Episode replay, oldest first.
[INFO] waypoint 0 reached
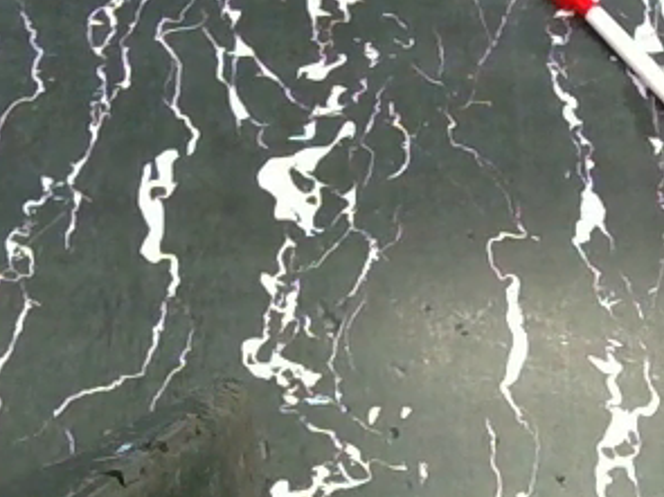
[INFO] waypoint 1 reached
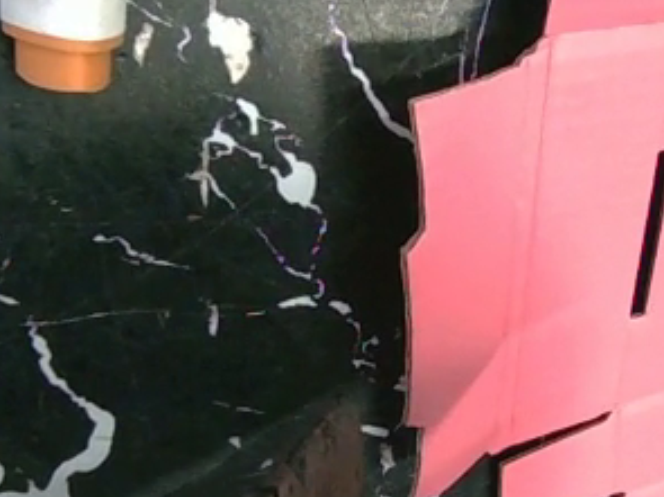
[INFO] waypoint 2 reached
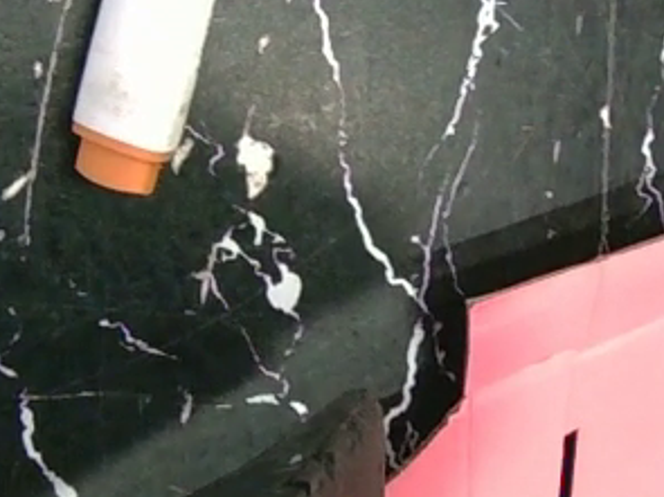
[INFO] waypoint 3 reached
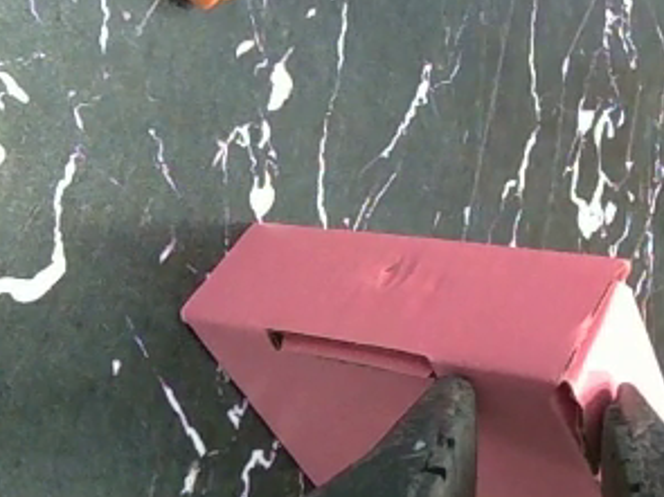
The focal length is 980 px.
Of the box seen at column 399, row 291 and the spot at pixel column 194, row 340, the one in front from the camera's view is the box seen at column 399, row 291.
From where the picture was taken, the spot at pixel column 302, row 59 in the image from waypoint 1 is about 13.8 cm away.
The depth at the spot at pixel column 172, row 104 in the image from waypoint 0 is 43.7 cm.
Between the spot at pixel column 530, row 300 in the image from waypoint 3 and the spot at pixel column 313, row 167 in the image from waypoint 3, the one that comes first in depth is the spot at pixel column 530, row 300 in the image from waypoint 3.
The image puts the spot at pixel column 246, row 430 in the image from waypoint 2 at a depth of 16.6 cm.
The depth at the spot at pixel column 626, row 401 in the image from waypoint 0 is 36.5 cm.
